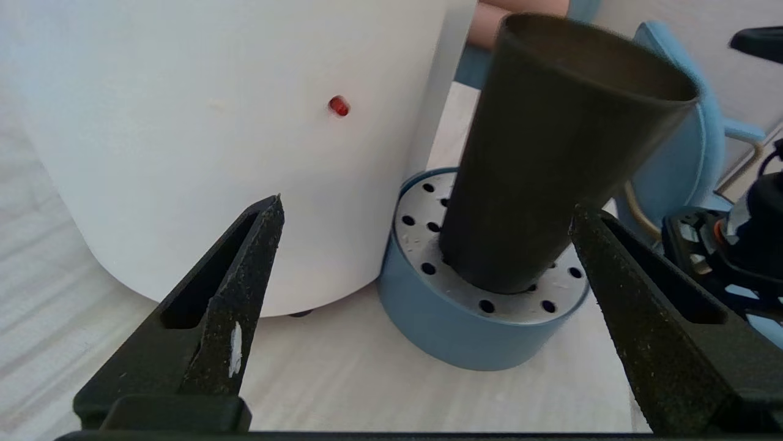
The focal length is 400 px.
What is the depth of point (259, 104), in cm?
12.5
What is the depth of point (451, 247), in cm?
20.8
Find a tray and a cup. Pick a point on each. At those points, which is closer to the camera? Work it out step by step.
Tray: at (465, 337), depth ≈ 20.8 cm
Cup: at (551, 154), depth ≈ 14.3 cm
Depths: 14.3 < 20.8
Closer: cup
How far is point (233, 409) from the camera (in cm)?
6.1
